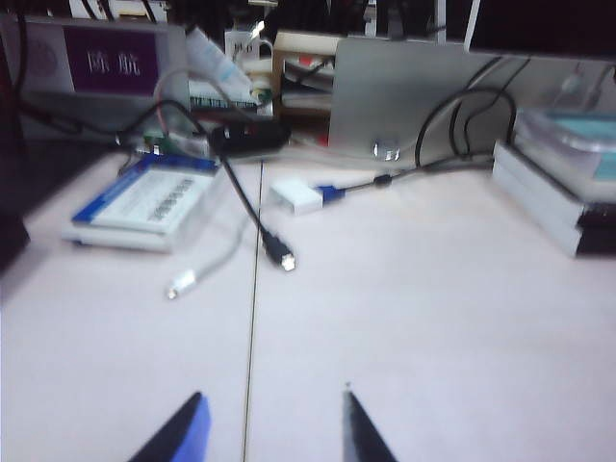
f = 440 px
the surface at <580, 405> z-depth ... 29 cm
depth to the surface at <443, 316> ... 36 cm
the surface at <45, 315> or the surface at <292, 83> in front ... The surface at <45, 315>
camera depth of the surface at <372, 223> ... 48 cm
the surface at <594, 57> camera range ... 45 cm
